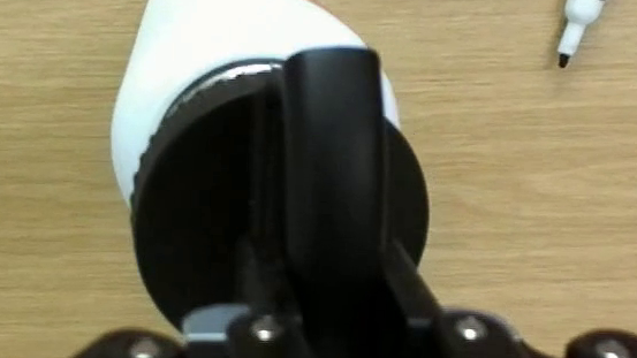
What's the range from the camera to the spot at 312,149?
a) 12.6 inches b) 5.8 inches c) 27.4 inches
b)
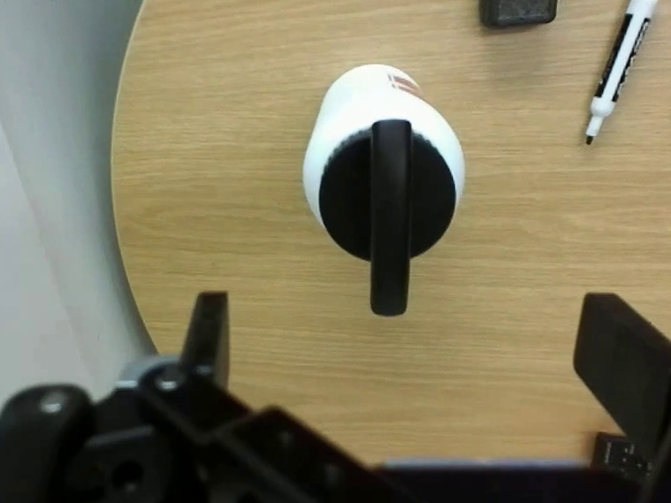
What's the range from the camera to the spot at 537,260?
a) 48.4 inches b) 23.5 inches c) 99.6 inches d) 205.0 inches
b)
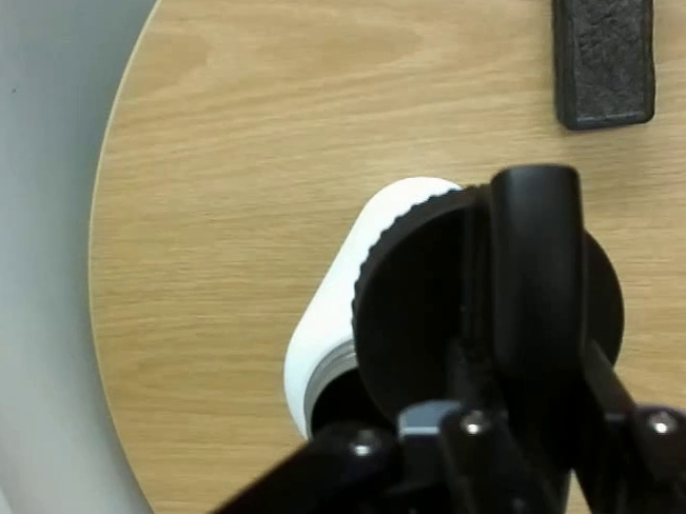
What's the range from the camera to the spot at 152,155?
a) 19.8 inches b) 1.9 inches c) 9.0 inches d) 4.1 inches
a)
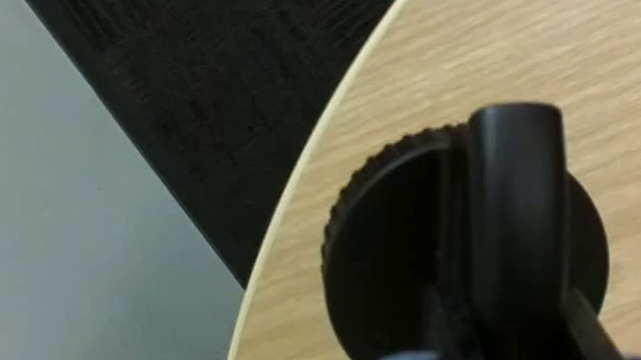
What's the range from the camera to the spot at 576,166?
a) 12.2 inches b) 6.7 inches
a)
